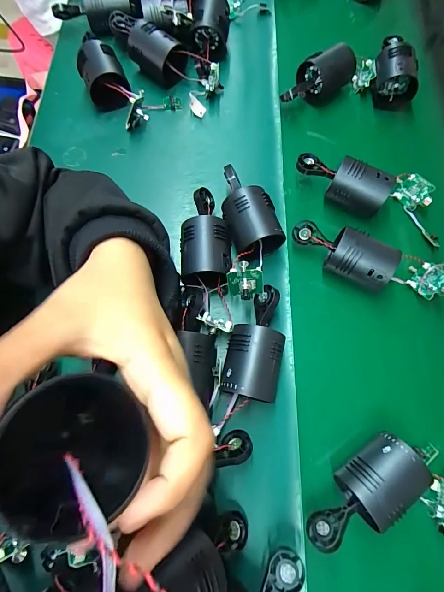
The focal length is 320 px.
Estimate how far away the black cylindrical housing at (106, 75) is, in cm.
43.9
